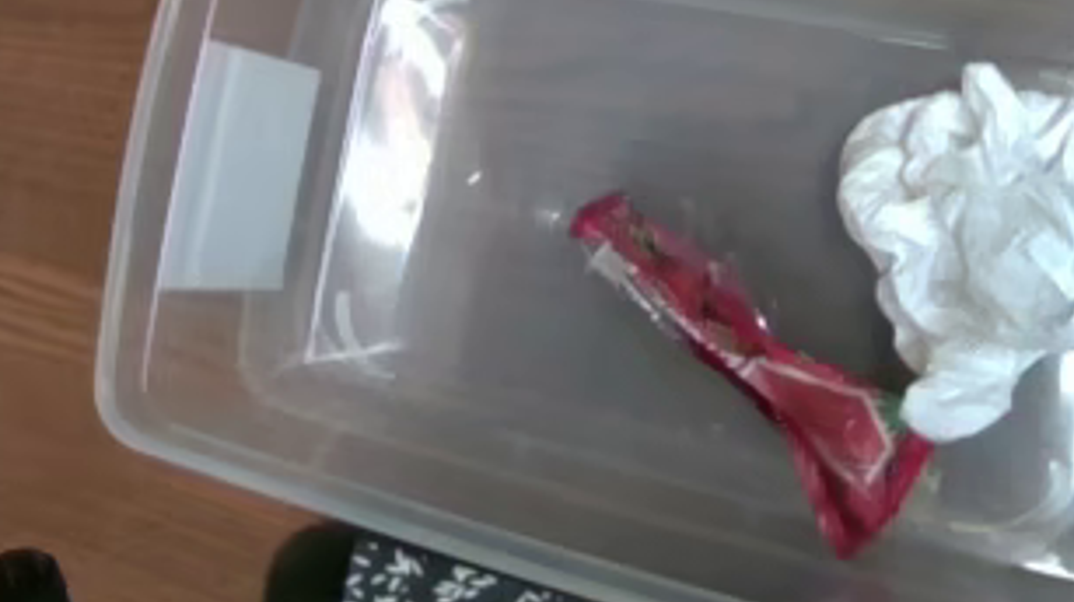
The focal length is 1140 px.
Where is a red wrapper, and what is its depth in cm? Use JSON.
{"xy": [855, 453], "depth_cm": 35.2}
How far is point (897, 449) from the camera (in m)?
0.354
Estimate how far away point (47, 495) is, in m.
0.481
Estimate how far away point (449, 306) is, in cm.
42.3
